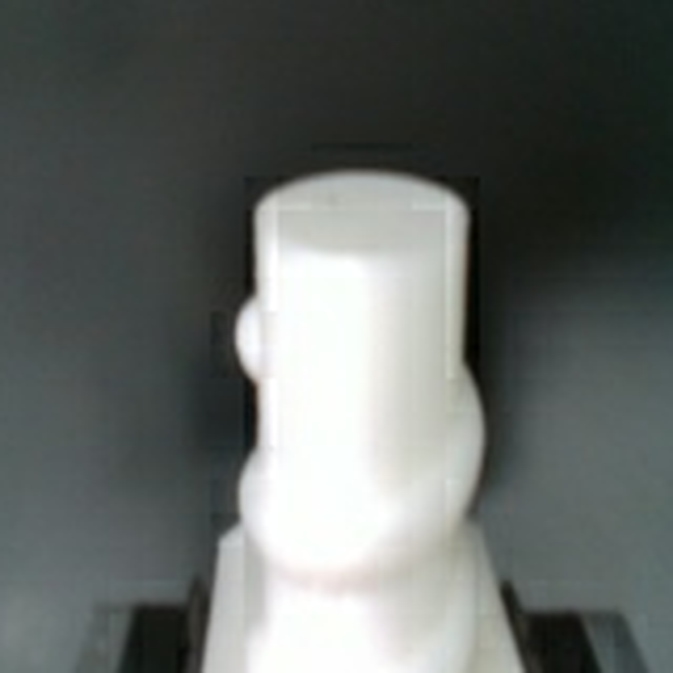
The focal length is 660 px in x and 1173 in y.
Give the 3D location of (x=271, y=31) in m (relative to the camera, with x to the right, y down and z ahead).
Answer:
(-0.009, -0.023, 0.087)

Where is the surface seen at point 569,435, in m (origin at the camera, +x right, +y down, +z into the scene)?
(0.035, 0.008, 0.101)

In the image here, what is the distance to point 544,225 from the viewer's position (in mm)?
94

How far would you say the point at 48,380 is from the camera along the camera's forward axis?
95 mm

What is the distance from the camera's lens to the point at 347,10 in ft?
0.285

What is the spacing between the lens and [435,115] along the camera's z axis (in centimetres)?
9.0

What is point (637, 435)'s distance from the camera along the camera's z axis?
3.98 inches

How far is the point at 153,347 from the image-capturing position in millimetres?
95

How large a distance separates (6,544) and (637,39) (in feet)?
0.325

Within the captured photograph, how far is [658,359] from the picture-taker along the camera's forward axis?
9.9 centimetres

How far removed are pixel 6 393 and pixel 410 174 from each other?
0.061 meters

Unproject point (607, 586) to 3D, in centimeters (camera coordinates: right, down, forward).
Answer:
(4.2, 2.2, 10.5)

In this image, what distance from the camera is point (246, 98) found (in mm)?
89

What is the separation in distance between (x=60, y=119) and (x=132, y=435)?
0.027 metres

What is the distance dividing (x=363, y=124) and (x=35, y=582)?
6.3 cm

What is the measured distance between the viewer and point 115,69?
87 millimetres
